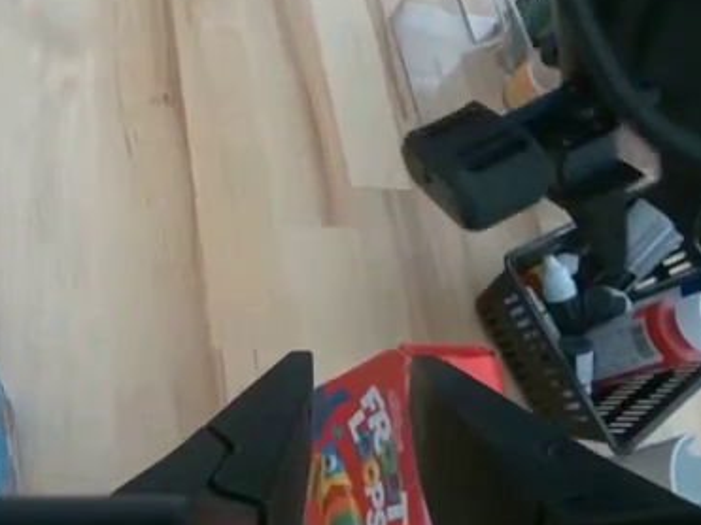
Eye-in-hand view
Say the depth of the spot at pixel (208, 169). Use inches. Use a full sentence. The spot at pixel (208, 169) has a depth from the camera of 12.7 inches.
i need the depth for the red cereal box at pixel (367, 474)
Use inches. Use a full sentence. The estimated depth of the red cereal box at pixel (367, 474) from the camera is 7.8 inches.
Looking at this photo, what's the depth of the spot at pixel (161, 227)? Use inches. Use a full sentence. Along the camera's viewing axis, the spot at pixel (161, 227) is 11.7 inches out.
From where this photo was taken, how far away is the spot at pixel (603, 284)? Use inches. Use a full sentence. Along the camera's viewing axis, the spot at pixel (603, 284) is 14.7 inches out.
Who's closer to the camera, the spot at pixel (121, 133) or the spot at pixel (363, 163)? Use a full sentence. When the spot at pixel (121, 133) and the spot at pixel (363, 163) are compared by distance to the camera, the closer is the spot at pixel (121, 133).
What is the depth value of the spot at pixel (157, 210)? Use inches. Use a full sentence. The spot at pixel (157, 210) is at a depth of 11.8 inches.
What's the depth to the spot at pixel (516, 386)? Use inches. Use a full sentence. Along the camera's viewing axis, the spot at pixel (516, 386) is 13.8 inches out.
